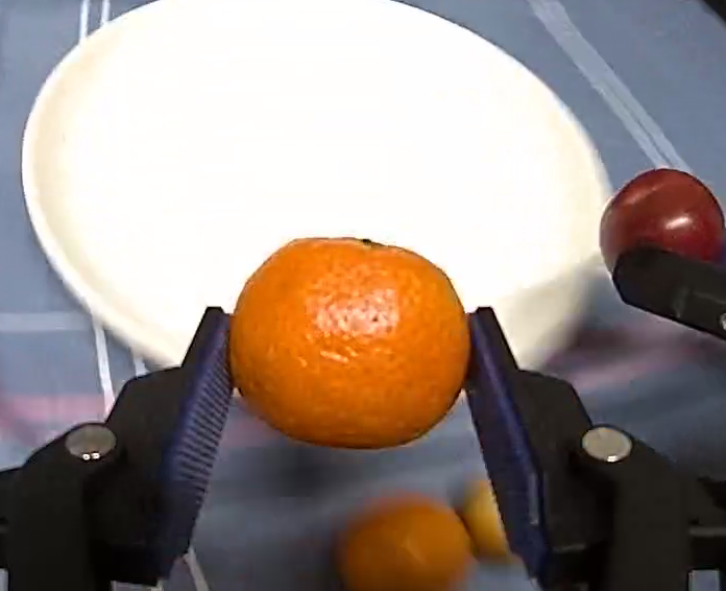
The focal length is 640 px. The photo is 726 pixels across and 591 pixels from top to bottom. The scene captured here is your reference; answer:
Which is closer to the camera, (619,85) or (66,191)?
(66,191)

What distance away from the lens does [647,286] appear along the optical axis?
0.542 ft

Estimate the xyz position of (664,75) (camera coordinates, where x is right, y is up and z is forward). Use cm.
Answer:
(21.7, 14.6, 40.0)

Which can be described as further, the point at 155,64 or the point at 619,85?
the point at 619,85

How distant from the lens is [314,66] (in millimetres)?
329

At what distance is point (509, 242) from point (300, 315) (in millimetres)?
196

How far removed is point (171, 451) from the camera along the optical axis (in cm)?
8.1

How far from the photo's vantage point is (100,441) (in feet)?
0.257

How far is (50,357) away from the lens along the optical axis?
214 millimetres

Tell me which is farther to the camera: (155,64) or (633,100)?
(633,100)

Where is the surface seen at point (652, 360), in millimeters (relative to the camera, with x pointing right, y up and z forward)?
(127, -34, 265)

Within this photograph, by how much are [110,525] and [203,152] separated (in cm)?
23.7

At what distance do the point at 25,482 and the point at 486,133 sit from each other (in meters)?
0.294

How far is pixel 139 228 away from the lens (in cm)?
24.7

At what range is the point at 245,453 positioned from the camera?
21.2cm

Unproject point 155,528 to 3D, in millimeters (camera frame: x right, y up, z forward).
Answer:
(-24, -28, 70)

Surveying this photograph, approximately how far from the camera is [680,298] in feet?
0.510

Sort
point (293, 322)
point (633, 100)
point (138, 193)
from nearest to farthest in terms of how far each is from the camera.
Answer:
point (293, 322) → point (138, 193) → point (633, 100)

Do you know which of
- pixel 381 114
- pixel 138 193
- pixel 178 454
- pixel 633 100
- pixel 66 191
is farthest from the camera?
pixel 633 100

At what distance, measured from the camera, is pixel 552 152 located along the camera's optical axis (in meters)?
0.303

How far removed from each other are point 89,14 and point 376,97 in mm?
184

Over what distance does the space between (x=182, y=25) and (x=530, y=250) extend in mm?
209
